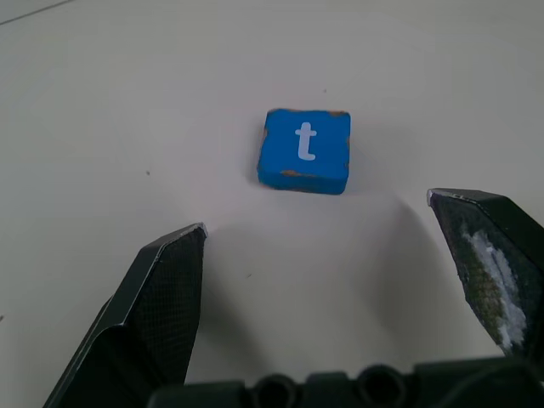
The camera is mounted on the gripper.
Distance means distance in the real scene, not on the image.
The estimated distance from the point at (283,354) to the point at (325,178) is 0.053m.
The estimated distance from the point at (291,263) to the point at (246,240) is 0.016m.
The estimated distance from the point at (213,248) to the point at (322,98) is 0.074m.
The z-distance from the camera to the point at (322,98) is 0.134m.
